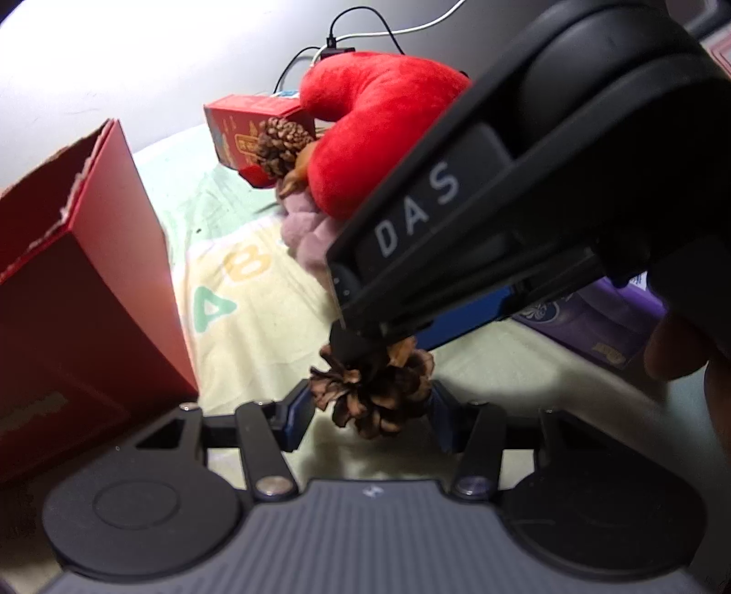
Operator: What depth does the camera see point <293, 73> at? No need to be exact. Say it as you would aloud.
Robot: Four hundred fifty-five millimetres.
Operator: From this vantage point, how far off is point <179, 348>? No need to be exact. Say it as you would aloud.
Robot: One hundred seventy-seven millimetres.
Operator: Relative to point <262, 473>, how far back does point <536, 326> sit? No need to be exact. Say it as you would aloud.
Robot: One hundred twenty-seven millimetres.
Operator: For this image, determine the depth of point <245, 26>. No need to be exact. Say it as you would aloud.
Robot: Three hundred fifty-four millimetres.
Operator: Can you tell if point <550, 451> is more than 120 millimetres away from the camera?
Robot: No.
